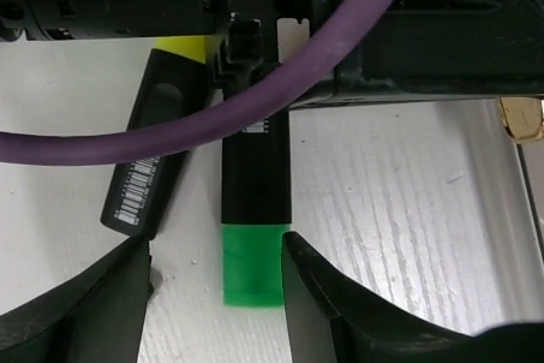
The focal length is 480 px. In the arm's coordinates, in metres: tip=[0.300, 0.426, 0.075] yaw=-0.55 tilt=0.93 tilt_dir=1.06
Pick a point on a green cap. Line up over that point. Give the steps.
Green cap: at (251, 245)
Where the gripper would land: (222, 237)
Gap right in the image ~ 0.011 m
Gap up in the image ~ -0.003 m
Image right, in the arm's axes = (cos(yaw), sin(yaw)) = (cos(-0.55), sin(-0.55)) = (0.853, -0.523)
Image up, in the arm's axes = (-sin(yaw), cos(yaw)) = (0.523, 0.853)
Move = gap right * image right + gap up * image up = 0.011 * (0.853, -0.523) + (-0.003) * (0.523, 0.853) = (0.008, -0.008) m
Target = tip + move = (0.300, 0.426) + (0.008, -0.008) = (0.308, 0.418) m
Length of the move = sqrt(0.008**2 + (-0.008)**2) = 0.011 m
Lined up before the move (within 0.02 m)? 0.011 < 0.02, so yes
